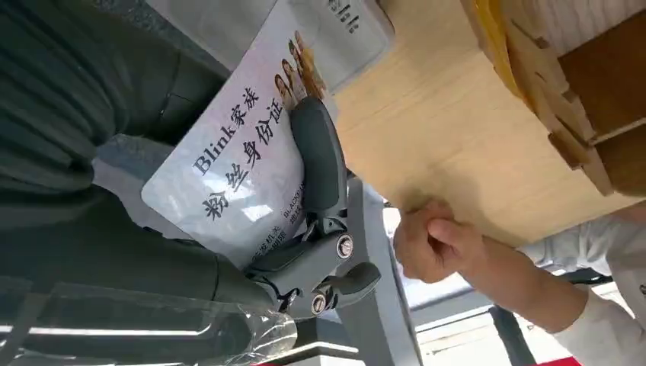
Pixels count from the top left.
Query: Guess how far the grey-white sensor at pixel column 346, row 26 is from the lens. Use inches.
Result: 7.1
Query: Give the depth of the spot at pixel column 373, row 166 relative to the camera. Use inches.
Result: 12.7
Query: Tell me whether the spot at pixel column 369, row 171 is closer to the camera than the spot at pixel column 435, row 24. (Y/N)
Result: N.
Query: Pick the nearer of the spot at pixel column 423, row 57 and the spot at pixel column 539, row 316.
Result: spot at pixel column 423, row 57
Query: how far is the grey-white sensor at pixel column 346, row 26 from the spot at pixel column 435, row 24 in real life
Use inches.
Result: 2.8
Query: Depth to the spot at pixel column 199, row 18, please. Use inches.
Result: 6.7
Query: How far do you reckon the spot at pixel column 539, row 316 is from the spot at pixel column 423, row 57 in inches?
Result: 22.0
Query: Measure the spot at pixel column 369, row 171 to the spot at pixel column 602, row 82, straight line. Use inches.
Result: 7.9
